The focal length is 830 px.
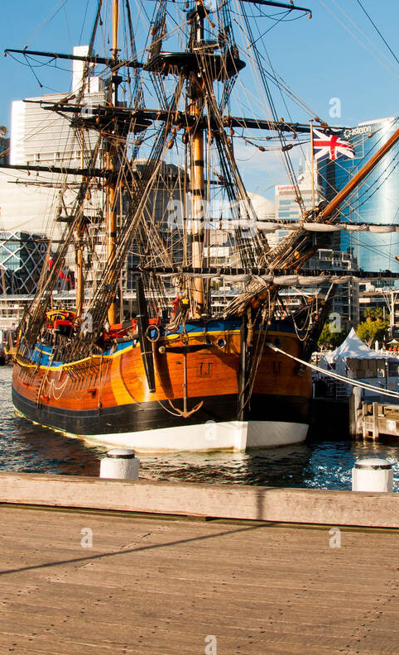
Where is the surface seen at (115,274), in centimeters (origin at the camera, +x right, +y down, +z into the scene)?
(-411, -259, 4040)

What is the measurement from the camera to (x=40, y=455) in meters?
34.9

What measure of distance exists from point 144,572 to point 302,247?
21607 millimetres

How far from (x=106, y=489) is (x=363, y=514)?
3.32 meters

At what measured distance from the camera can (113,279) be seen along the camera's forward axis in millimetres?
40581

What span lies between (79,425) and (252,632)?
107 ft

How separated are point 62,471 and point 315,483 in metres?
8.97

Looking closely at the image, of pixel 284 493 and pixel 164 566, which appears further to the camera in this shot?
pixel 284 493

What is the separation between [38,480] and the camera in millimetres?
11481

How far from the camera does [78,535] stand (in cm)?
968

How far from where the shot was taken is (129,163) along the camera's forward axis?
47224 mm

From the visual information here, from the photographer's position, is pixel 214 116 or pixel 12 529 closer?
pixel 12 529

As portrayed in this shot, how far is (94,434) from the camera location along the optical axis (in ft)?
121

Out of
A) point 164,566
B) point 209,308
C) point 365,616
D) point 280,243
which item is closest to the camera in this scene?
point 365,616

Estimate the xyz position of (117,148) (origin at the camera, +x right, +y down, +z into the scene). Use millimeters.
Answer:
(-5288, -11485, 52275)

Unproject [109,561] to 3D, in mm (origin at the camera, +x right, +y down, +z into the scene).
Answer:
(-904, 2345, 8591)

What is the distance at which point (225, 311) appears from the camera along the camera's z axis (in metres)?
32.6

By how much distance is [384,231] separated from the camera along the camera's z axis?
1198 inches

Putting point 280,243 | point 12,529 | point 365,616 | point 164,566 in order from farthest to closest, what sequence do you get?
point 280,243
point 12,529
point 164,566
point 365,616

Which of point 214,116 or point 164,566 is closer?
point 164,566

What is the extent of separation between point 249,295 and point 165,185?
19164 millimetres

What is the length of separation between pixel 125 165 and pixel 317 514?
40942 mm

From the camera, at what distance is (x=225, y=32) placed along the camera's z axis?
38.6 m
